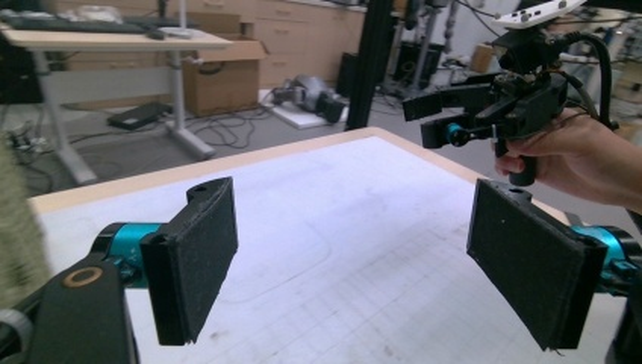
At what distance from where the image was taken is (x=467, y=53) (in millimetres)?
4094

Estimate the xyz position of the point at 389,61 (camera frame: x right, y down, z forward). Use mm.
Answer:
(812, -1429, 3887)

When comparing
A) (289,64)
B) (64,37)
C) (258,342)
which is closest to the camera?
(258,342)

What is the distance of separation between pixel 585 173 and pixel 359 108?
1.271m

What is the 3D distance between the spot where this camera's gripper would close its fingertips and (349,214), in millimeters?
335

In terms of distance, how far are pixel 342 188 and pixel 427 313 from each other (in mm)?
231

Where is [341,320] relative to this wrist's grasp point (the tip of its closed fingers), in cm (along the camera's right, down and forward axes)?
(0.9, 11.9, 18.5)

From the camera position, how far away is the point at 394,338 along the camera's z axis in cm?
29.0

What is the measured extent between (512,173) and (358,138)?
16.24 inches

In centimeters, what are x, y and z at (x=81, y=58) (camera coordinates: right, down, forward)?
(-146.2, -75.2, 198.2)

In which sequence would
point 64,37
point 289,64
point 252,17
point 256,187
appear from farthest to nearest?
point 289,64, point 252,17, point 64,37, point 256,187

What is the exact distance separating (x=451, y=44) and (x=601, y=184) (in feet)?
14.311

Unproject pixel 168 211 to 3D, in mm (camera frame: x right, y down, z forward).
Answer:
(-186, 36, 400)

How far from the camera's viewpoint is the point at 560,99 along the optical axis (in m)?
0.282

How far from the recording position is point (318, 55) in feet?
10.557

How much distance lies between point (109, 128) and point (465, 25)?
155.22 inches

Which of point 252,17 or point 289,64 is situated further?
point 289,64

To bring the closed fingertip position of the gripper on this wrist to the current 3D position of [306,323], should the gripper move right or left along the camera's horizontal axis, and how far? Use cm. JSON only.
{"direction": "left", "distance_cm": 2.3}

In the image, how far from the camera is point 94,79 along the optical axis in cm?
158.8

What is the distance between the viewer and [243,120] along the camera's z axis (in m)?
2.451

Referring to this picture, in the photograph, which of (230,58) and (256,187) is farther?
(230,58)

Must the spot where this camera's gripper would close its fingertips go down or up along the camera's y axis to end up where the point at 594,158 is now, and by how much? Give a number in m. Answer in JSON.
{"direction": "up", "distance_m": 0.027}

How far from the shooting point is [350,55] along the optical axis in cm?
315.8

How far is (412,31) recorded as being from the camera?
3.791m

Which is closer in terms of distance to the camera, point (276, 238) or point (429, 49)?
point (276, 238)

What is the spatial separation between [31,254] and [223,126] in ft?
7.090

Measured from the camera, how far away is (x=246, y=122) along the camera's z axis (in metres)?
2.438
